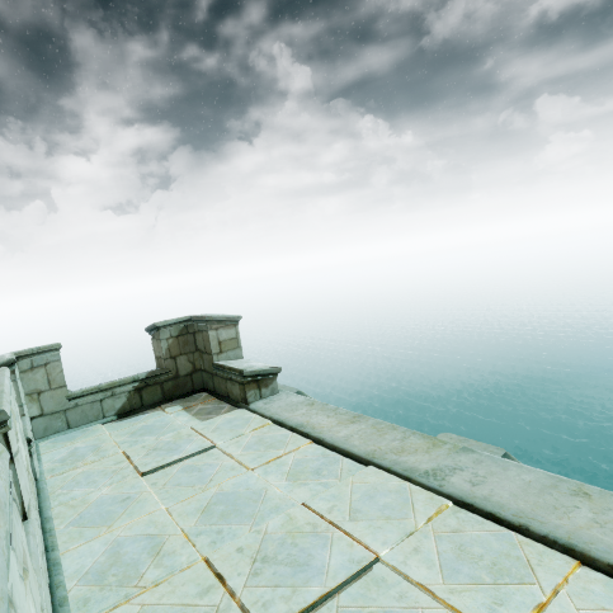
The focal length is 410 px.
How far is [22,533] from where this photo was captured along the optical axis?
5.66 feet

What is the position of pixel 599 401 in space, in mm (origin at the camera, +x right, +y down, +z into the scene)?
(50033, 16861, 74895)

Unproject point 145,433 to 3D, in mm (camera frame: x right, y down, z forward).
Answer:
(-2286, 1814, 5491)

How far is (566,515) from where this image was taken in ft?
9.65

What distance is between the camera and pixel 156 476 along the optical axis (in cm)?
425

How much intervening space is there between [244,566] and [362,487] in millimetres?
1246

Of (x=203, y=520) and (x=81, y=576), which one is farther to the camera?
(x=203, y=520)

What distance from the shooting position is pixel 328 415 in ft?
17.1

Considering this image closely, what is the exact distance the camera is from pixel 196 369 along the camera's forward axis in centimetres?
714

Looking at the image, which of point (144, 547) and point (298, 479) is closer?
point (144, 547)

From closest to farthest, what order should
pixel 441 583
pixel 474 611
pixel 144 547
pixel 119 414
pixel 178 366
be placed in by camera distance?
pixel 474 611, pixel 441 583, pixel 144 547, pixel 119 414, pixel 178 366

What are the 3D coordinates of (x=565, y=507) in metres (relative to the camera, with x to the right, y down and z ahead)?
(1.81, 1.44, 3.04)

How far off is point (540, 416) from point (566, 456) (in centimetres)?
2334

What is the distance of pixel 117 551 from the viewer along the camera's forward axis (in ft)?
9.99

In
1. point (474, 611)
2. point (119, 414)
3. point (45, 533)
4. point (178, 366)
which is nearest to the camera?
point (474, 611)

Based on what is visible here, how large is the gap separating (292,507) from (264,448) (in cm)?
122

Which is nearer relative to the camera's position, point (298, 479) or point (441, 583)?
point (441, 583)

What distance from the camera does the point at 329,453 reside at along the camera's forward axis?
4346 mm

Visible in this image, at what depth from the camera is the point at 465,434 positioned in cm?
7171

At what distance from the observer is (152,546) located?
10.1ft

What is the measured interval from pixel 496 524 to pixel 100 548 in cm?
302

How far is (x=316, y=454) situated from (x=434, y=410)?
8040 cm

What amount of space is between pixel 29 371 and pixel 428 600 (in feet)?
18.9
